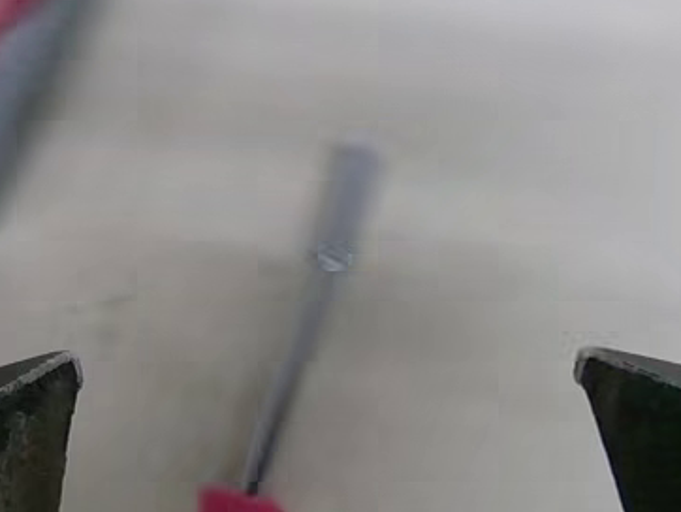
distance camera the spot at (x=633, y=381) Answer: Roughly 91 millimetres from the viewpoint.
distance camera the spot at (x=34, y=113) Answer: Roughly 195 millimetres from the viewpoint.
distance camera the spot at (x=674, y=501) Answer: Roughly 81 millimetres from the viewpoint.
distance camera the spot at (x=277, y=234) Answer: Roughly 188 millimetres from the viewpoint.
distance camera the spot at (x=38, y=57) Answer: Roughly 191 millimetres from the viewpoint.
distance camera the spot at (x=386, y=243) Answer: Roughly 187 millimetres from the viewpoint.
